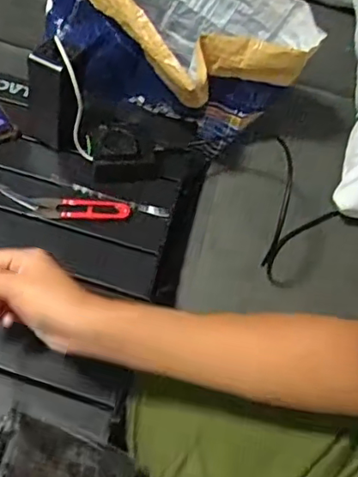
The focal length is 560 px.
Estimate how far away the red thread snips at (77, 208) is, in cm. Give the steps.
Opposite edges: (33, 207), (133, 210)
True size ≈ 11.7 cm
Size in the image = √((133 - 33)² + (210 - 207)²) = 100 px
Depth = focal length · true size / size in the image = 560 · 11.7 / 100 = 65.5 cm
